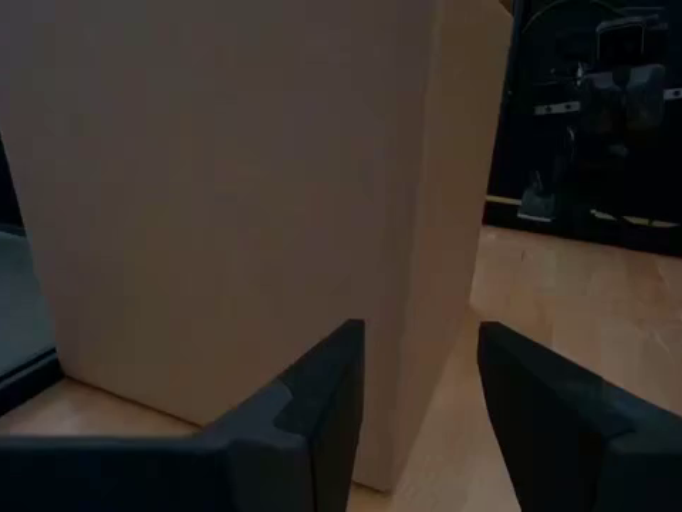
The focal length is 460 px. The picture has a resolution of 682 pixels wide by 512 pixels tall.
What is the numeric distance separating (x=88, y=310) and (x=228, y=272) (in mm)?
125

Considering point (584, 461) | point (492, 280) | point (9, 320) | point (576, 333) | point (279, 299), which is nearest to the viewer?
point (584, 461)

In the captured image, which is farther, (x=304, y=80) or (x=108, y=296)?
(x=108, y=296)

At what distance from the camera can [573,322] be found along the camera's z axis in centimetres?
43.6

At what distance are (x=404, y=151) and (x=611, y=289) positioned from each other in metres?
0.43

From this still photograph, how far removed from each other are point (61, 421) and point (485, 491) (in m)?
0.28

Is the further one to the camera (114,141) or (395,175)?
(114,141)

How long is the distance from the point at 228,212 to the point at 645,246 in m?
0.64

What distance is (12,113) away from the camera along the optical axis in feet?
0.86

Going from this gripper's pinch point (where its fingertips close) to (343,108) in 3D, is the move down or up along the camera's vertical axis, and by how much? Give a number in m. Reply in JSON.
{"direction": "up", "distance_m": 0.082}

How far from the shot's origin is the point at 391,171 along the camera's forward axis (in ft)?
0.65

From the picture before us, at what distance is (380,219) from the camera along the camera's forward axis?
0.675ft

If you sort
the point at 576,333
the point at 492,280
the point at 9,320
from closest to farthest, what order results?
the point at 576,333 → the point at 492,280 → the point at 9,320

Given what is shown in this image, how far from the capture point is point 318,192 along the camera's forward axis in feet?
0.69

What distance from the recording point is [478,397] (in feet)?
1.11

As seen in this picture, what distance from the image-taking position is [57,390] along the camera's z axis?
1.143 feet

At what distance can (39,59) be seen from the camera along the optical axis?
9.49 inches

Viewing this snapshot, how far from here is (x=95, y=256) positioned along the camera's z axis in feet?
0.92

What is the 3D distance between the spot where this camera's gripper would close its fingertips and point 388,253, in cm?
10.2

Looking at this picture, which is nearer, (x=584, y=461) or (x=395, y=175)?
(x=584, y=461)

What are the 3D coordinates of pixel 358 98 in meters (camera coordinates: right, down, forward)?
(0.008, -0.065, 0.192)

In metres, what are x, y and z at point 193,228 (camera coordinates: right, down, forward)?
(-0.074, -0.014, 0.241)

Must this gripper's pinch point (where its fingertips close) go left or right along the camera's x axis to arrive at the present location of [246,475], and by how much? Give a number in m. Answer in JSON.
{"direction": "left", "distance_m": 0.026}

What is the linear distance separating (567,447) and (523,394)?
1.5 centimetres

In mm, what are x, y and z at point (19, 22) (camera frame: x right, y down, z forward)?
(-156, -114, 236)

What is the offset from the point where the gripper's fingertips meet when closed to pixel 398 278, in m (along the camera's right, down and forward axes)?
(0.008, -0.010, 0.100)

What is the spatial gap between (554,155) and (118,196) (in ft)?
2.18
